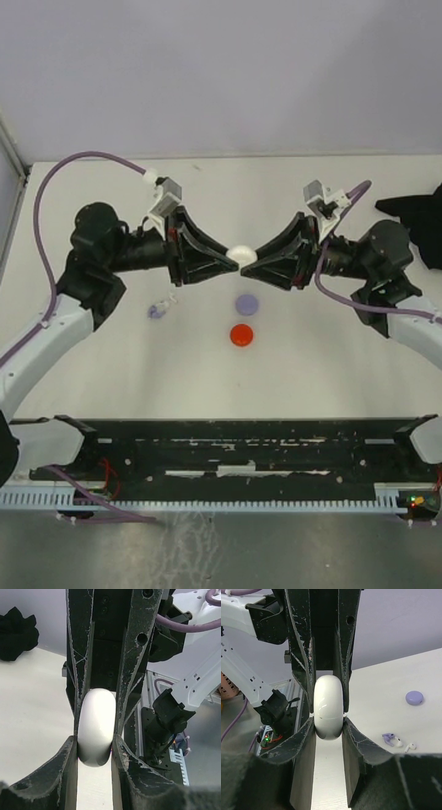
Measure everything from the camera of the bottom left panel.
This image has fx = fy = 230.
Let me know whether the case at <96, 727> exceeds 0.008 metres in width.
yes

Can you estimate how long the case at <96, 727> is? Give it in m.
0.046 metres

